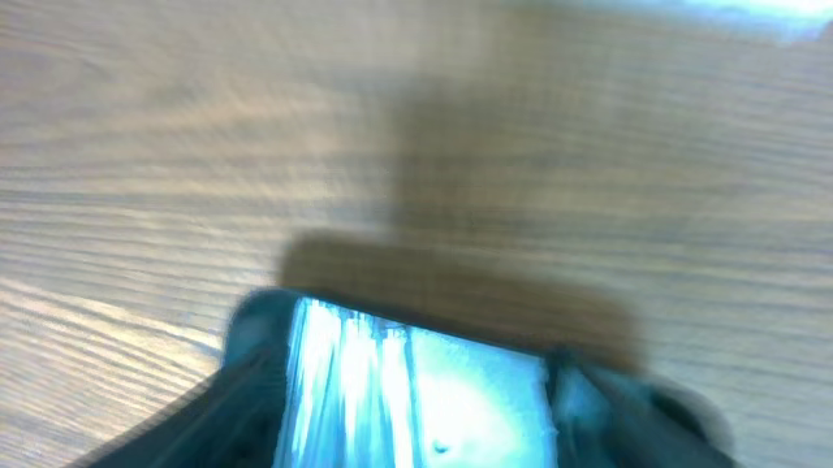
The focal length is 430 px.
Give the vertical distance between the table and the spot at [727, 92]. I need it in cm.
0.0

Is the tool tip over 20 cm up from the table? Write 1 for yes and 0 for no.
0.

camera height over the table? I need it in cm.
19.3

